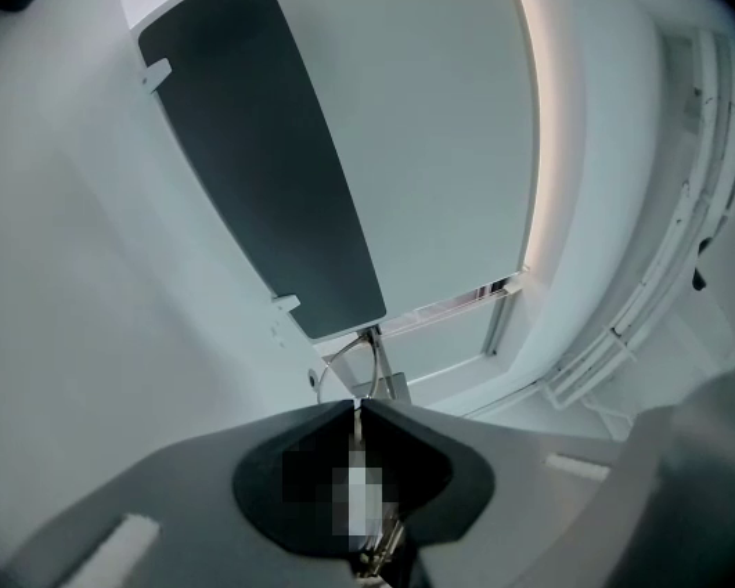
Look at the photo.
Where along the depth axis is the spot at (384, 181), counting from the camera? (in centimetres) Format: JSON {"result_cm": 52.8}
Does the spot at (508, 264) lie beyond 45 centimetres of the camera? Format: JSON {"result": true}
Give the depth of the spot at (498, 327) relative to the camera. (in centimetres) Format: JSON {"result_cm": 124.1}
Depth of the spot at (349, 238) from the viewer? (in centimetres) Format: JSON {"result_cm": 42.3}
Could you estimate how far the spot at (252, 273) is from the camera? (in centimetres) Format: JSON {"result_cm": 42.2}
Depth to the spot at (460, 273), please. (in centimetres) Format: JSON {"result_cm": 81.1}
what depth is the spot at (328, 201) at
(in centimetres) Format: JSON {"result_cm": 36.8}
